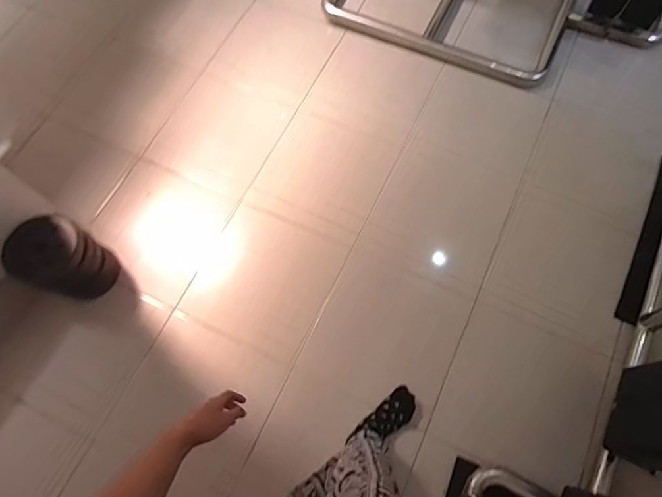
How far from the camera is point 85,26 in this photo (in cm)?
170.9

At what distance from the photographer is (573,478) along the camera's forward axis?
1.123 metres

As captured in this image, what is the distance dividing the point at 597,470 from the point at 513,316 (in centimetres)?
42.5

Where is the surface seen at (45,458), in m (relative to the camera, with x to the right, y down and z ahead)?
(-0.743, 0.547, 1.238)

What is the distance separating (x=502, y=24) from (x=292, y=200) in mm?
1046

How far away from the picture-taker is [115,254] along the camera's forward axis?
4.773ft

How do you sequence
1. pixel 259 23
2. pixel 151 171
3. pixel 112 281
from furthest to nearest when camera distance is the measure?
pixel 259 23 > pixel 151 171 > pixel 112 281

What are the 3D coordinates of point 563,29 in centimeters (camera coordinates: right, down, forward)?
(84.5, -79.2, 164.0)

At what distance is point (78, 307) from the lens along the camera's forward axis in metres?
1.335

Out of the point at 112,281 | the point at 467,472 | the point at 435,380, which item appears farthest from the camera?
the point at 112,281

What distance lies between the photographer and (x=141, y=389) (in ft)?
4.293

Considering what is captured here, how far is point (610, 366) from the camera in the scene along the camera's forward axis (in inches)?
48.30

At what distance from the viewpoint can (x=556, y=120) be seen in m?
1.538

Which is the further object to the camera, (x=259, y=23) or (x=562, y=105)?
(x=259, y=23)

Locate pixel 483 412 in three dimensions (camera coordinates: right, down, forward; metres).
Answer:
(0.402, 0.429, 1.195)

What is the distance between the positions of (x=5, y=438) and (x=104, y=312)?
38.4 centimetres

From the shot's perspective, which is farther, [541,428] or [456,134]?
[456,134]

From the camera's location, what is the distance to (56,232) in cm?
125.3

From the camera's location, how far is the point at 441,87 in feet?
5.379

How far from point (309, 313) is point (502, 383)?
572 mm

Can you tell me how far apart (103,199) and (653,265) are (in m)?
1.698

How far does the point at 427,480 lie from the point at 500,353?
39.0 centimetres

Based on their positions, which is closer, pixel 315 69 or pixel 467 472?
pixel 467 472
